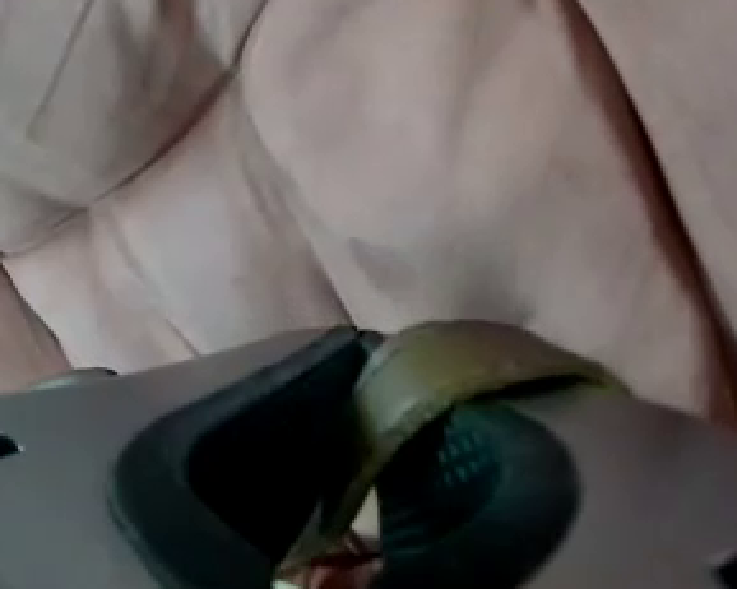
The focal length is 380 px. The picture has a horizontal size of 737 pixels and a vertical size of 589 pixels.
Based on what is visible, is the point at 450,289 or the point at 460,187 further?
the point at 450,289

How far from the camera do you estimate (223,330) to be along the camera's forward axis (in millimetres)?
179

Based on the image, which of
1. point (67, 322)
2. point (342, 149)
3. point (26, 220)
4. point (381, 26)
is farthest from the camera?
point (67, 322)

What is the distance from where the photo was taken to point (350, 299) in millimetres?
142

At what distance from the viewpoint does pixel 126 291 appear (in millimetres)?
185

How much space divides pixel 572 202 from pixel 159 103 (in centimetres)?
13.2

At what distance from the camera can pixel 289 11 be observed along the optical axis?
7.9 centimetres

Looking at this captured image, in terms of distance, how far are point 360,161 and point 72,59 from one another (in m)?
0.106

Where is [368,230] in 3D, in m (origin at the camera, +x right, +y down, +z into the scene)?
(0.000, -0.019, 0.115)

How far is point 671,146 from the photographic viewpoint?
0.066 metres

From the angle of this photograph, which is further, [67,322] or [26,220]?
[67,322]

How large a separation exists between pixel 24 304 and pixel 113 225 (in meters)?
0.131

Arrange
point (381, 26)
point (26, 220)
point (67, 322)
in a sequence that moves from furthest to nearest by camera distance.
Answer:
point (67, 322) > point (26, 220) > point (381, 26)

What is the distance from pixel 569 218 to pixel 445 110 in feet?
0.136

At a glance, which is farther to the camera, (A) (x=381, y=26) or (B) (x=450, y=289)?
(B) (x=450, y=289)

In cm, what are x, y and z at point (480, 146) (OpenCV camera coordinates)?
(2.8, -3.4, 8.7)

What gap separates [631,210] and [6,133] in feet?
0.741

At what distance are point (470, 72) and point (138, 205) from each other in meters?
0.148

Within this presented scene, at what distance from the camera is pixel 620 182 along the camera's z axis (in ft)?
0.263

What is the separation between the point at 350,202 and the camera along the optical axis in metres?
0.111

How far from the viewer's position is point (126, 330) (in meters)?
0.199

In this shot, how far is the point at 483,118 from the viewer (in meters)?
0.083

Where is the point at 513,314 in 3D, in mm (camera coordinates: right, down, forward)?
(42, 7, 113)
